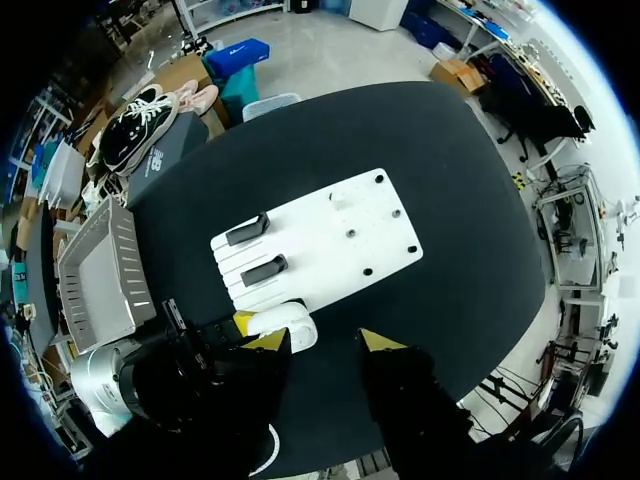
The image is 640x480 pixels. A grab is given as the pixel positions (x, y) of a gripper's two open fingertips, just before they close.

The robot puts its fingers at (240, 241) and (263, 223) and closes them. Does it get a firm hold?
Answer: No

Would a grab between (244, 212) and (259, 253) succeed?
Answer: Yes

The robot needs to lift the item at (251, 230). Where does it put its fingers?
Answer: [[246, 219], [257, 245]]

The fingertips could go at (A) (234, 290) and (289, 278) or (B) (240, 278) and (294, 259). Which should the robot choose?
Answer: B

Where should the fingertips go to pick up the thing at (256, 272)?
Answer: [[261, 257], [273, 284]]

